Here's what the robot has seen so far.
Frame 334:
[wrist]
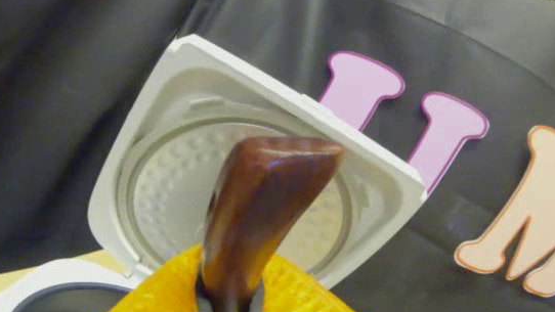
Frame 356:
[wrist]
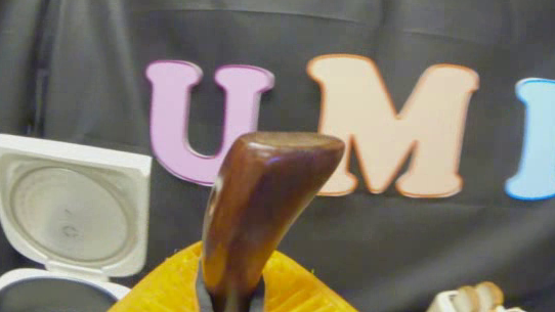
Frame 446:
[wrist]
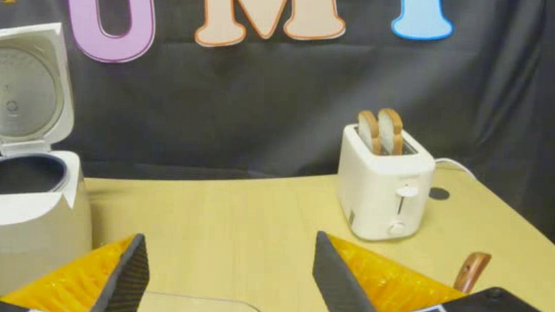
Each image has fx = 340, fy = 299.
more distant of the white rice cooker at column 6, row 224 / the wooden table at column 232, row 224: wooden table
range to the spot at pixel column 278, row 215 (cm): 63.9
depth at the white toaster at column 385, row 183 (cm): 50.2
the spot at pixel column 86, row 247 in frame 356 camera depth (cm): 39.4
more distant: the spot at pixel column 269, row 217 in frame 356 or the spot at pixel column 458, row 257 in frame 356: spot at pixel column 458, row 257 in frame 356
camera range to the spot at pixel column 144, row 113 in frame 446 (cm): 79.6
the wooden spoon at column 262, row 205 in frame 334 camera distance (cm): 8.3
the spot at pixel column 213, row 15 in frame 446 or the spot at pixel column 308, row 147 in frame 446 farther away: spot at pixel column 308, row 147 in frame 446
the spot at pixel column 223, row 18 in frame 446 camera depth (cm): 68.7
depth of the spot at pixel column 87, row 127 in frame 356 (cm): 69.5
